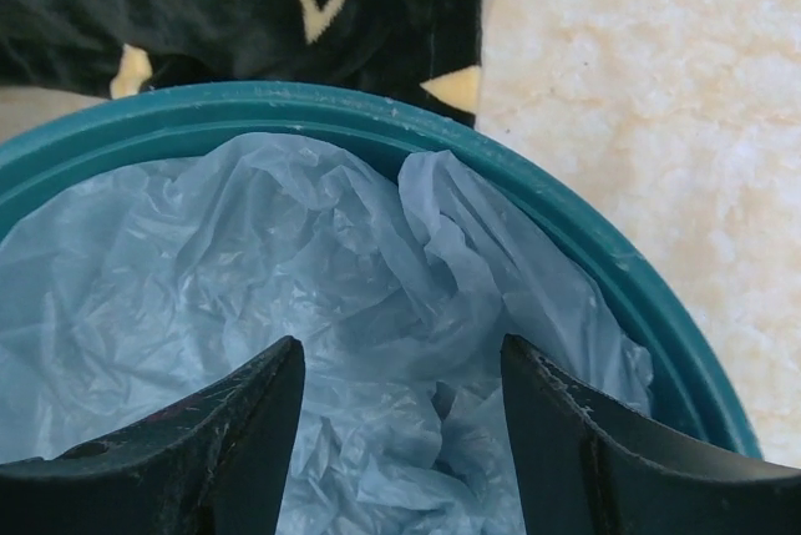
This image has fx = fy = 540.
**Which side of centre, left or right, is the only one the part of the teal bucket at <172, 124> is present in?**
left

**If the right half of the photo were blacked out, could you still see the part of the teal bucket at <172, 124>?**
yes

